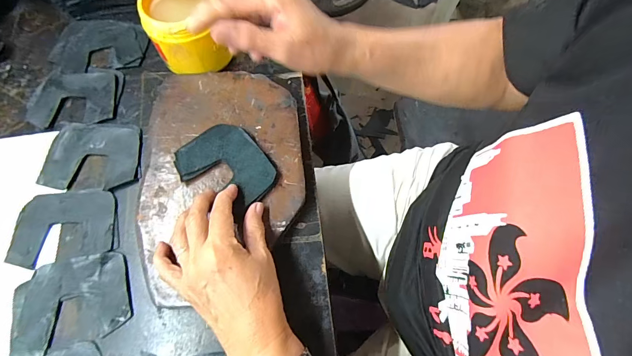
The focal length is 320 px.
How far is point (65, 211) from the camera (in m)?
0.343
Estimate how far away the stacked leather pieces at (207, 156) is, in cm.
34.6
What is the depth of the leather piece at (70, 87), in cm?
41.1
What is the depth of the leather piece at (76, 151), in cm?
37.9
